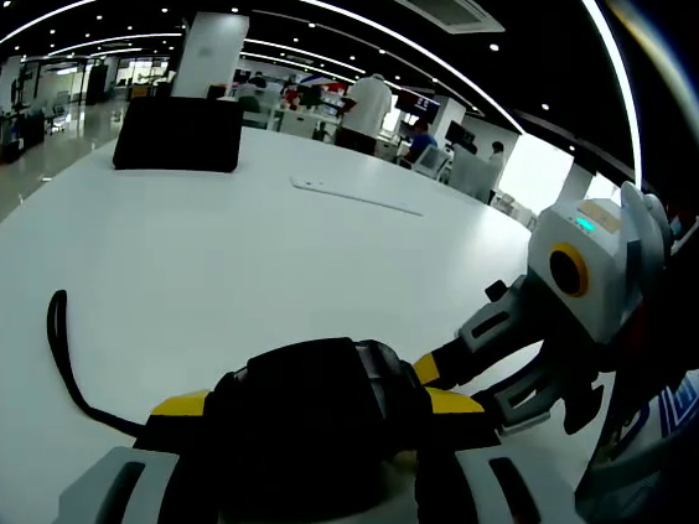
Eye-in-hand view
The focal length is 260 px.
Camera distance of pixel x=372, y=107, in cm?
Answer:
I'd say 258.8 cm.
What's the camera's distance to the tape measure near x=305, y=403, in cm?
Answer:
It's roughly 6.6 cm from the lens.
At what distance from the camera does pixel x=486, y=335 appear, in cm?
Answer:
15.0 cm from the camera.
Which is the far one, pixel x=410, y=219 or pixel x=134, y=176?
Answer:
Pixel x=410, y=219 is more distant.
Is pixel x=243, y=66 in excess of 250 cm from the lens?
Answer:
yes
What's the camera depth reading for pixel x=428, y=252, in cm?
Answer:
Looks like 40.4 cm.
